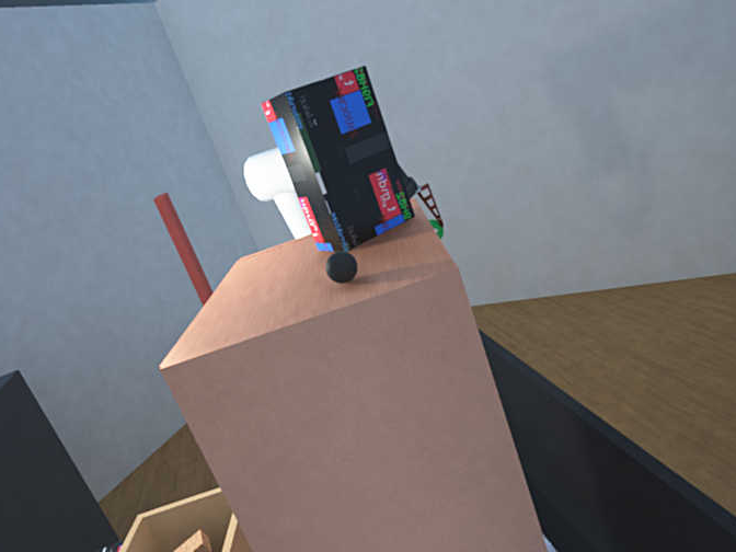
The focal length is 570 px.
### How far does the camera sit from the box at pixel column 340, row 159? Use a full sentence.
The camera sees the box at pixel column 340, row 159 at a depth of 22.8 inches.

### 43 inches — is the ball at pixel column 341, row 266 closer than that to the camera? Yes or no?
Yes.

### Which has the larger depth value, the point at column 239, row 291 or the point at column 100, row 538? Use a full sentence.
Between the point at column 100, row 538 and the point at column 239, row 291, the one that lies farther from the camera is the point at column 100, row 538.

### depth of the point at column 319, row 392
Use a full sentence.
The picture puts the point at column 319, row 392 at a depth of 17.8 inches.

